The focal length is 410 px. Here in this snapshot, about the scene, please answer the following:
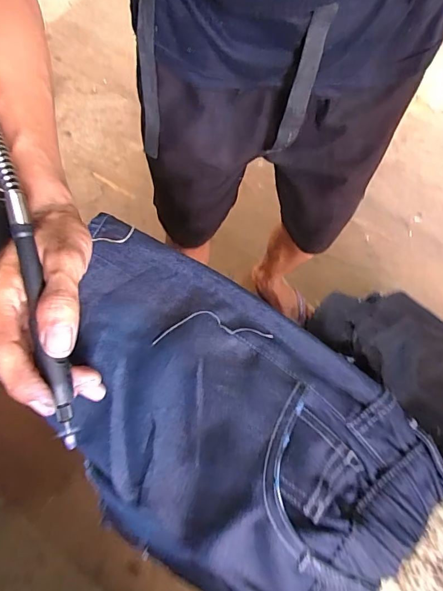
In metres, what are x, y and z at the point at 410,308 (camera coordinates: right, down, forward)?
(0.518, 0.028, 1.169)

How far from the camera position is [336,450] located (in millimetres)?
302

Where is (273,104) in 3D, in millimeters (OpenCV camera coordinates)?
(62, -235, 488)

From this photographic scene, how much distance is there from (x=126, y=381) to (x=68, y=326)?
0.079 m

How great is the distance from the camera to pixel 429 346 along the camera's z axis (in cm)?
103.5

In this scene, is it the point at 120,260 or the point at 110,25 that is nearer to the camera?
the point at 120,260

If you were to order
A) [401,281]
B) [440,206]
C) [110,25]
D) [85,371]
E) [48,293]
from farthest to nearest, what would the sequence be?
1. [110,25]
2. [440,206]
3. [401,281]
4. [85,371]
5. [48,293]

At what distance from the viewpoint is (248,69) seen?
1.414 feet

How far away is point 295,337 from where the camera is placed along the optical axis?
32.3 centimetres

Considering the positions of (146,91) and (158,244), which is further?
(146,91)

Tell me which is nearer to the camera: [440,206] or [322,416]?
[322,416]

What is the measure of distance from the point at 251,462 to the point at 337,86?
41.0 centimetres

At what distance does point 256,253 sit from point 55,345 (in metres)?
1.290

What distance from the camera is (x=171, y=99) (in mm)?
500

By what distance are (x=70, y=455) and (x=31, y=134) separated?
1.141 meters

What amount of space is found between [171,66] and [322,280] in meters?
0.935

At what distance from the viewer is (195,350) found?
311mm

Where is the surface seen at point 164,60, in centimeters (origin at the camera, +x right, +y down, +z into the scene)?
(-6.7, -27.3, 45.4)

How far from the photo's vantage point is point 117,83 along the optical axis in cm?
173.2

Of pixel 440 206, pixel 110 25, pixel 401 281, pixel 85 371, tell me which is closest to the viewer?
pixel 85 371

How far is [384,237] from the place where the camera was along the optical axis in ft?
4.544

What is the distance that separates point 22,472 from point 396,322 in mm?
1119

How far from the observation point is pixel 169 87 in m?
0.486
